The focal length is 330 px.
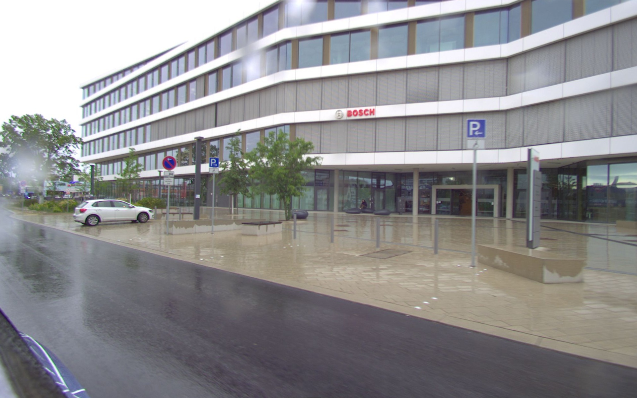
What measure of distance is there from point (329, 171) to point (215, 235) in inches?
899

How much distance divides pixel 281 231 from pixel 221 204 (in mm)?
30318

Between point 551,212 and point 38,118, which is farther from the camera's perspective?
point 38,118

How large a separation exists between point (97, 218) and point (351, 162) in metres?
20.6

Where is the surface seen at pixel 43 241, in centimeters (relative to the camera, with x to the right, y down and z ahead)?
(-999, 159, 1226)

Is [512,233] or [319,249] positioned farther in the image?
[512,233]

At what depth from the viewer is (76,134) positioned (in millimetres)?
53268

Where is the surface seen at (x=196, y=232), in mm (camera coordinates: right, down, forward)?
(-5130, 1481, 14536)

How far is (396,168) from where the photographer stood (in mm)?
32246

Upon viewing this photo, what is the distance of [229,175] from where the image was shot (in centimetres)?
2752

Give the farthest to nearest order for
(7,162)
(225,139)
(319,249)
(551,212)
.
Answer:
(7,162) > (225,139) > (551,212) > (319,249)

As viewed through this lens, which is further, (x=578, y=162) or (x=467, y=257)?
(x=578, y=162)

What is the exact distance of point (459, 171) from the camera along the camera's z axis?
33.9 meters

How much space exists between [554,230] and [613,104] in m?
11.5

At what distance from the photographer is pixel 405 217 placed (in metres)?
31.5

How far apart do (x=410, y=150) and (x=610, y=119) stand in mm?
13454

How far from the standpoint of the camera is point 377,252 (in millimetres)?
9506

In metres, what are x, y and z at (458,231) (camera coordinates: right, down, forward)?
(6.84, 1.55, 15.68)

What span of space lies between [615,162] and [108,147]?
7518cm

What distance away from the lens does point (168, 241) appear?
11833mm

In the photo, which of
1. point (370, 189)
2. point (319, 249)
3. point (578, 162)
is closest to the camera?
point (319, 249)

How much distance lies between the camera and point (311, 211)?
3580cm

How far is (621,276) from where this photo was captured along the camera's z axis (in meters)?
6.29
